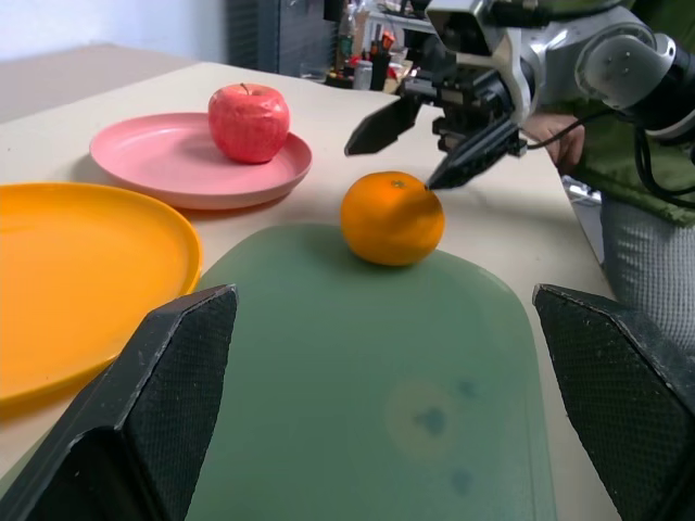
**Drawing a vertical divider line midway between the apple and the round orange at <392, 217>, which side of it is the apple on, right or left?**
left

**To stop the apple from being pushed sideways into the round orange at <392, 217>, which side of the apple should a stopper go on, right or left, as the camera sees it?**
right

